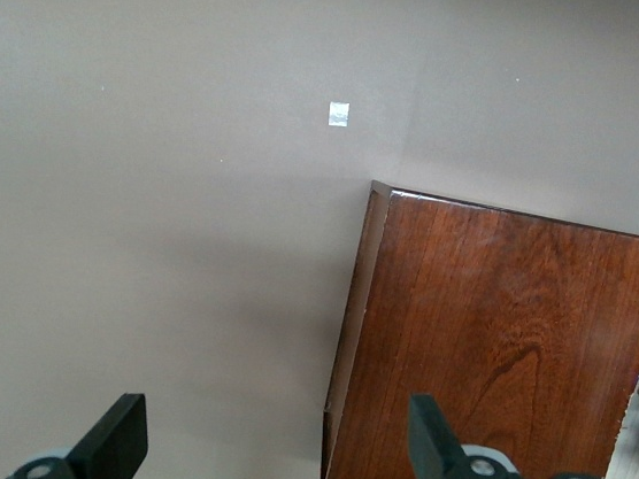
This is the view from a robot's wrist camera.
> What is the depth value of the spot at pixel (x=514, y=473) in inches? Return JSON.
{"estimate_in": 4.4}
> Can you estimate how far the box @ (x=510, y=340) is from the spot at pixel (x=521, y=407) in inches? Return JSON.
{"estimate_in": 2.6}
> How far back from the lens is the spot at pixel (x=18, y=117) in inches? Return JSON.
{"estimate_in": 23.2}
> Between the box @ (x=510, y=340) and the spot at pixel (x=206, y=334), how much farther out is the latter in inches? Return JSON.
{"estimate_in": 9.0}
